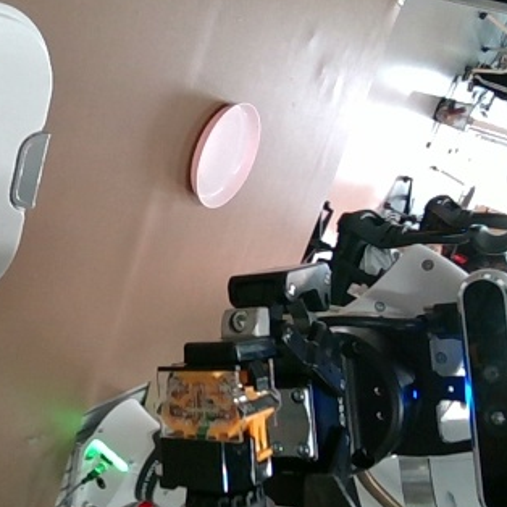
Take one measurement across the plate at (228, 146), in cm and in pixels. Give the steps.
Physical span ~ 18.0 cm
Opposite edges: (206, 205), (244, 103)
Span in pixels = sqrt((244 - 206)**2 + (205 - 103)**2) = 109 px
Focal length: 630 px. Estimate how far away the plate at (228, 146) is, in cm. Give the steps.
Depth = focal length * physical span / span in pixels = 630 * 18.0 / 109 = 104.0 cm
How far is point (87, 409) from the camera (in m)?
1.071
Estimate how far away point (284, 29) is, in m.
1.084
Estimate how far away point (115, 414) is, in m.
1.125
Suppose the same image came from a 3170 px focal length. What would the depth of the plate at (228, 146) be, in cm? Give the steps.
Depth = focal length * physical span / span in pixels = 3170 * 18.0 / 109 = 523.5 cm
